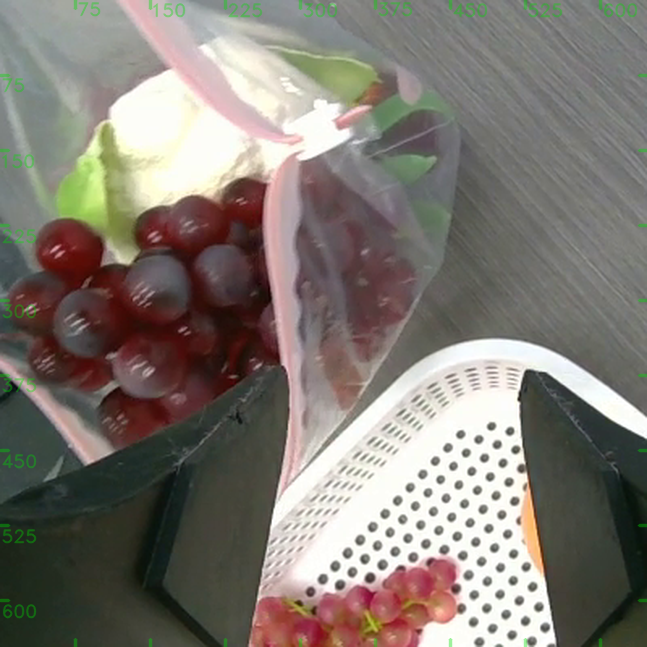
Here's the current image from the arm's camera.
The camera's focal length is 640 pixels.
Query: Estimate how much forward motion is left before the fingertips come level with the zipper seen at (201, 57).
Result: 63 mm
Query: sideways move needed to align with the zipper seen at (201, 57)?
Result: 49 mm left
